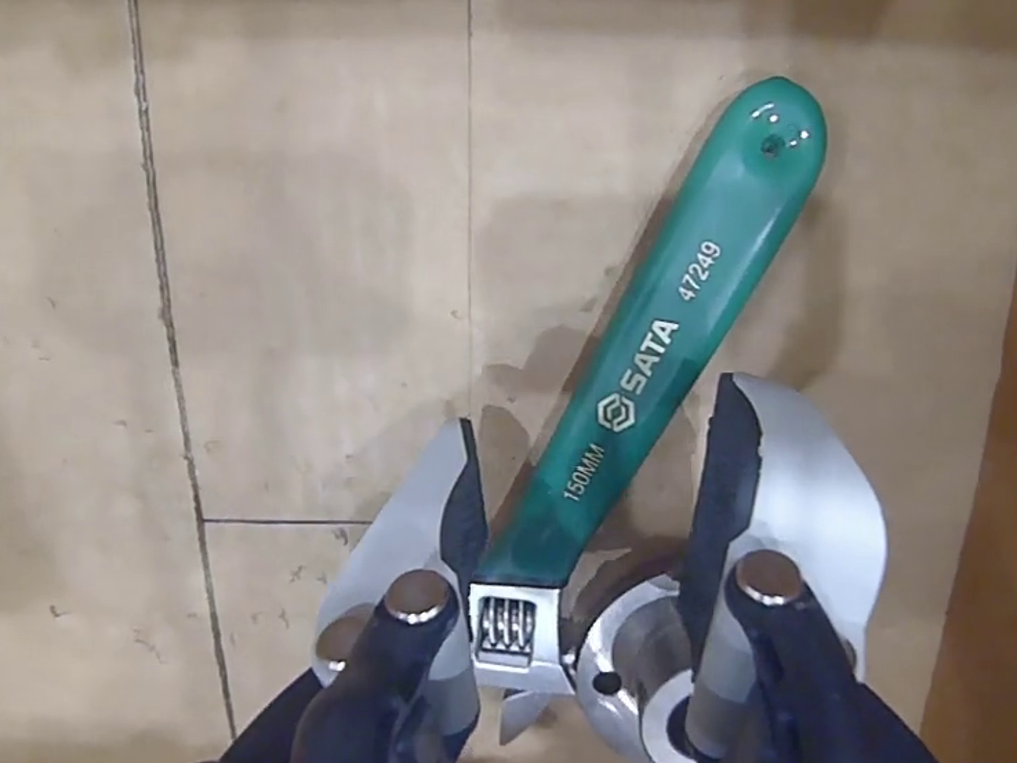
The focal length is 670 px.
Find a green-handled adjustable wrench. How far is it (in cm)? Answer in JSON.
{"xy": [756, 170], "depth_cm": 11.6}
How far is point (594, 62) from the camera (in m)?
0.120
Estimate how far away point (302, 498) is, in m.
0.146
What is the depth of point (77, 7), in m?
0.116
